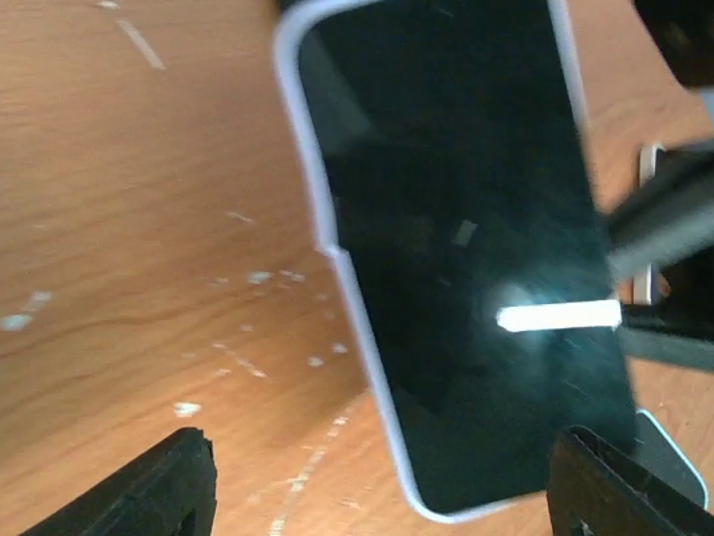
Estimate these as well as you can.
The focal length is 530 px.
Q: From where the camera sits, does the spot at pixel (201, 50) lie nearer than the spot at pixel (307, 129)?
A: nope
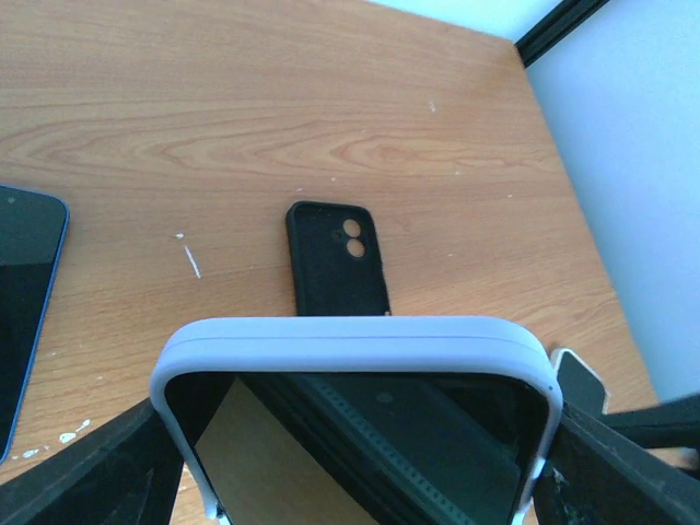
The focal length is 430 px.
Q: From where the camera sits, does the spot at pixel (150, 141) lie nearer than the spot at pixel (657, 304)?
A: yep
